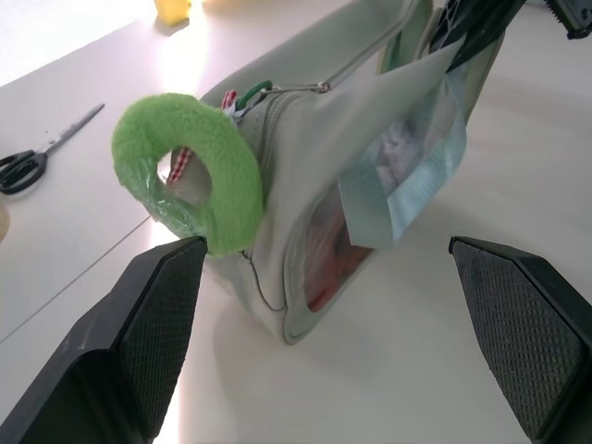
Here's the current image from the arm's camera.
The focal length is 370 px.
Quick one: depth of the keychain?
16.3 centimeters

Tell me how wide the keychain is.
8.0 centimeters

